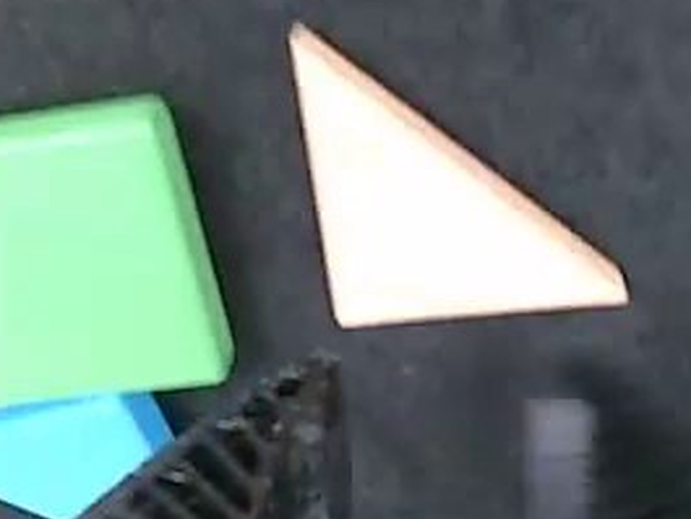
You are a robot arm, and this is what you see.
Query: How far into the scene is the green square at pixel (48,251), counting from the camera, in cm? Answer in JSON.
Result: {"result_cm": 14.3}
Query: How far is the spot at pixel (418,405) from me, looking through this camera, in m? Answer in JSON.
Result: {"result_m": 0.159}
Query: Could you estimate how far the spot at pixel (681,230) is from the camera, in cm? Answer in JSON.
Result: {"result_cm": 14.2}
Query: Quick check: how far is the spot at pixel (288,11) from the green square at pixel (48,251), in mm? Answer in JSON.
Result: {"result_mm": 40}
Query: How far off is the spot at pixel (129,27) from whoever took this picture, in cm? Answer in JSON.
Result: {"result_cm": 13.9}
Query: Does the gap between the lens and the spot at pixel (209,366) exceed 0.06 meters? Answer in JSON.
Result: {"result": true}
